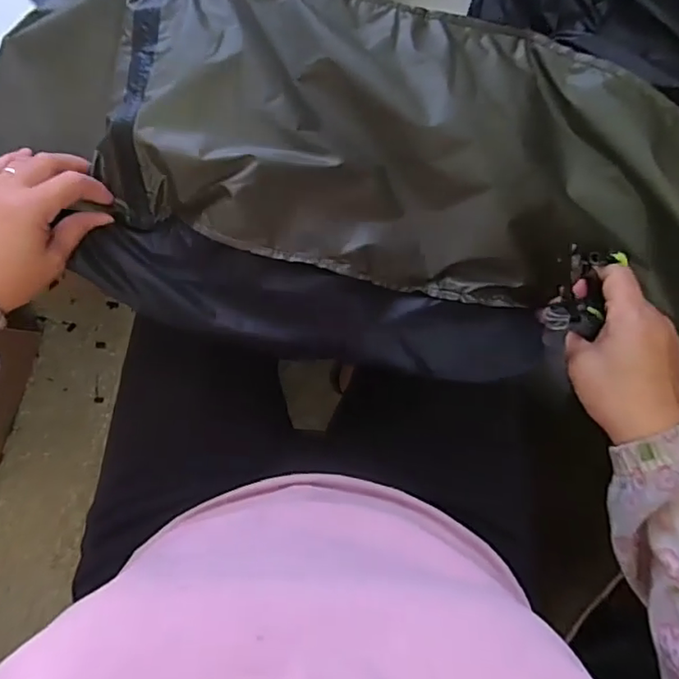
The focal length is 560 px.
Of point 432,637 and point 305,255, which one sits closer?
point 432,637

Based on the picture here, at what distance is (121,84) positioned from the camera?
0.385 m

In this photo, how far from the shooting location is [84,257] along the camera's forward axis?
0.420 m

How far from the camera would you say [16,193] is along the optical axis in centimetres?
34.1

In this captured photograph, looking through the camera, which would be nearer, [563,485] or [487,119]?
[487,119]

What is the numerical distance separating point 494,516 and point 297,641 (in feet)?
1.226

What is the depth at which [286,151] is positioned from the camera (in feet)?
1.289

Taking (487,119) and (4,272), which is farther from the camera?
(487,119)

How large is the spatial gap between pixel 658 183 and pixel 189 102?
0.339m

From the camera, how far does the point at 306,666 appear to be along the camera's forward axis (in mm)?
251

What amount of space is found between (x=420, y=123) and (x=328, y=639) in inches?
12.54

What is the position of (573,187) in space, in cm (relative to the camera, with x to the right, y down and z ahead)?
(18.0, -12.1, 42.7)

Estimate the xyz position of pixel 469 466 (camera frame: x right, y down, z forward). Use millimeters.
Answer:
(129, 122, 599)

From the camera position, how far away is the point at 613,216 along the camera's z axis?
428 mm

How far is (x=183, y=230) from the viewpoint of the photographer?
0.424 meters

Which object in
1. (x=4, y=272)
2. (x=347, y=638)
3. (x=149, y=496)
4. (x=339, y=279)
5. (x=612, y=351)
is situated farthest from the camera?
(x=149, y=496)

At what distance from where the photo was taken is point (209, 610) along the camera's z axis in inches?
10.59

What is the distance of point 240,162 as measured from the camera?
0.385m

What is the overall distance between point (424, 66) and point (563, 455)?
1.300 ft

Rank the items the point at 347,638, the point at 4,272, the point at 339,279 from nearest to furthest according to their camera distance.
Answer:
the point at 347,638, the point at 4,272, the point at 339,279

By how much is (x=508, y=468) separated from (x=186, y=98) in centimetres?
45.9

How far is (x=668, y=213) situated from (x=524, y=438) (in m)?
0.266

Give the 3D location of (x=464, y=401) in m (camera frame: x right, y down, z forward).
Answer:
(0.127, 0.057, 0.597)
